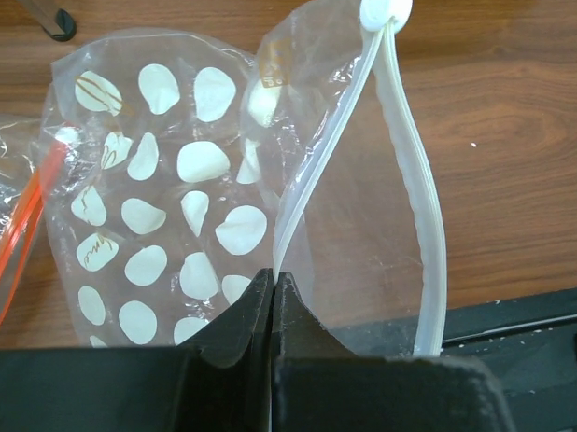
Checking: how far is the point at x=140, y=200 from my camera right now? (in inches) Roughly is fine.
Close to 11 inches.
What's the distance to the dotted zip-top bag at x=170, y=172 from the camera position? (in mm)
288 millimeters or so.
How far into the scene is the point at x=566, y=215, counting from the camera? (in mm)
378 millimeters.
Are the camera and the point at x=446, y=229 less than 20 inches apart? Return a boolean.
True
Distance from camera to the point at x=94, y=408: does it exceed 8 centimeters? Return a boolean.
False
